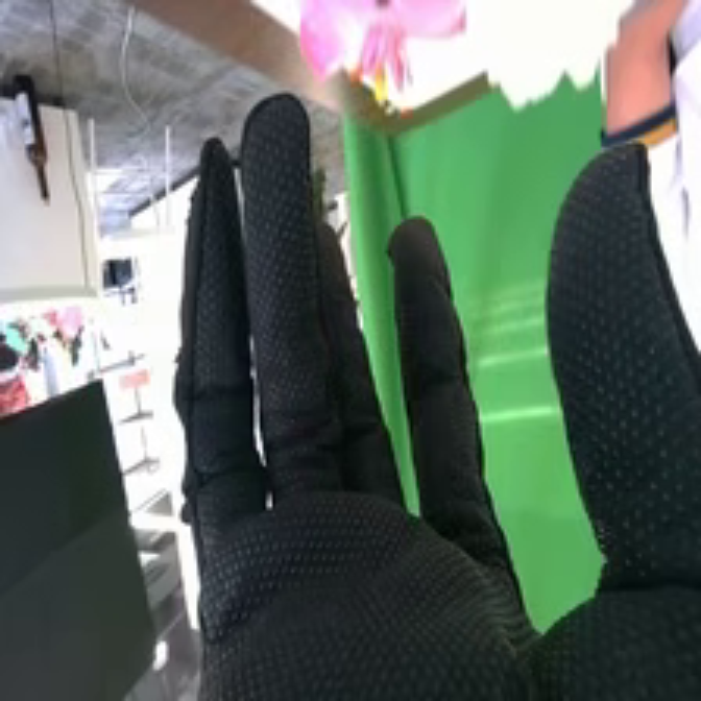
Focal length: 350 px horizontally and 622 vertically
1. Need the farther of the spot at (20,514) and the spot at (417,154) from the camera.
The spot at (417,154)
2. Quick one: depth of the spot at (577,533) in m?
1.18 m
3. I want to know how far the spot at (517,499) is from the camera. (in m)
1.24 m
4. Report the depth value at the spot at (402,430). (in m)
1.34 m
